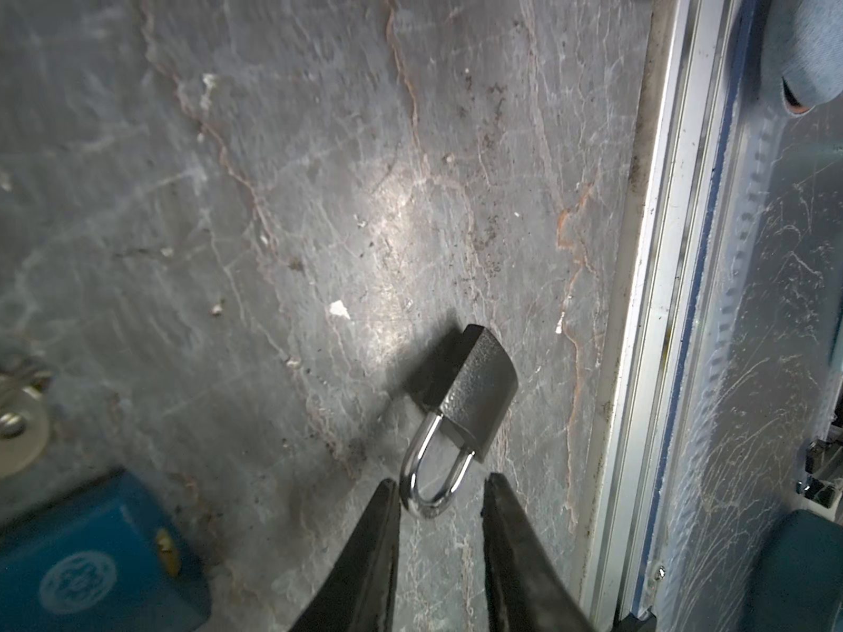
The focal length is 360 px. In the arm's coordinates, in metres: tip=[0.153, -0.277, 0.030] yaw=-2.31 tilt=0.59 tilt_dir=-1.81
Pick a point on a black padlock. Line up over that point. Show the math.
Black padlock: at (473, 389)
Going straight down, the gripper lands at: (425, 485)
Offset right in the image ≈ 0.017 m
Offset up in the image ≈ 0.023 m
Image right, in the arm's axes = (cos(yaw), sin(yaw)) = (cos(-2.31), sin(-2.31)) = (-0.674, -0.739)
Image up, in the arm's axes = (-sin(yaw), cos(yaw)) = (0.739, -0.674)
Move = offset right * image right + offset up * image up = 0.017 * (-0.674, -0.739) + 0.023 * (0.739, -0.674) = (0.006, -0.028) m
Target = tip + move = (0.153, -0.277) + (0.006, -0.028) = (0.159, -0.305) m
Distance to move = sqrt(0.006^2 + (-0.028)^2) = 0.029 m
Already lined up (within 0.02 m)? 0.029 >= 0.02, so no
